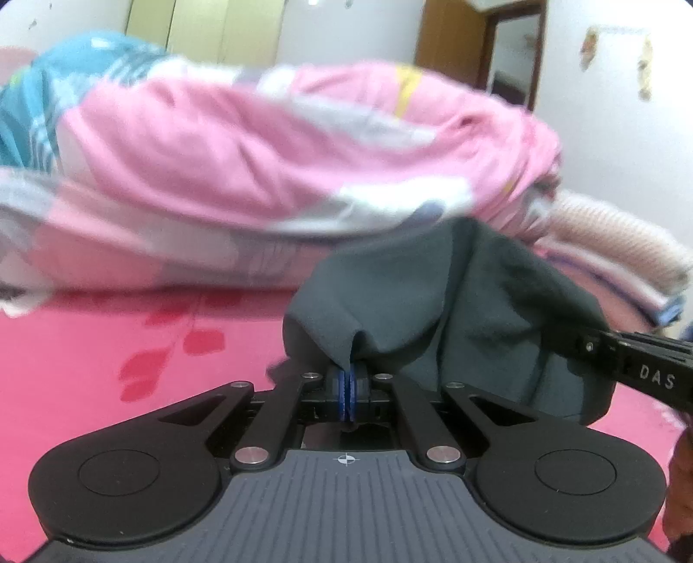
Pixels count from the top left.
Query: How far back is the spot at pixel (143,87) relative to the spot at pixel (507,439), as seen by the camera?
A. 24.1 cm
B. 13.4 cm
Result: A
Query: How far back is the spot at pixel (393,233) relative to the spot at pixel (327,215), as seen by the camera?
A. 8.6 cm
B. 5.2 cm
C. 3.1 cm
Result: B
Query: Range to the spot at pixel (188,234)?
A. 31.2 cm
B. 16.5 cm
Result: A
